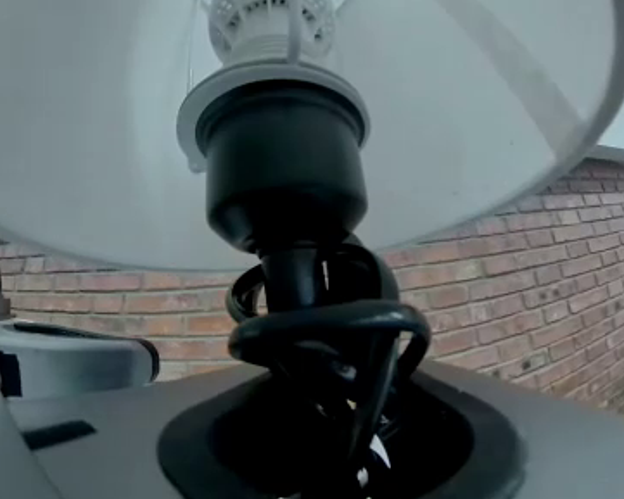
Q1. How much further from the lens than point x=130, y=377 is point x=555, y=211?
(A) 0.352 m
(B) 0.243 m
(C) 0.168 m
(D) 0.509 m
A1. D

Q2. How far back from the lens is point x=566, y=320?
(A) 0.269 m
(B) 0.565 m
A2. B

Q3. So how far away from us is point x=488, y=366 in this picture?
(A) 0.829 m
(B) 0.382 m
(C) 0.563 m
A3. C

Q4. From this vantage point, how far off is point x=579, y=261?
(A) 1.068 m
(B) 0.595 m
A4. B

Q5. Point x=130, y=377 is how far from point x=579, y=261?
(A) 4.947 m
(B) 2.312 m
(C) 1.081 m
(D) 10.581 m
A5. C

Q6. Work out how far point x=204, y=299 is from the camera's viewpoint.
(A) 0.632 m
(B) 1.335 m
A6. A

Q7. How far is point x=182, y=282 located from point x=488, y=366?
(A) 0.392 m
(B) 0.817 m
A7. B

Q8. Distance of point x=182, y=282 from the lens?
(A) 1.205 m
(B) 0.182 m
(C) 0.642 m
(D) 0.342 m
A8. C

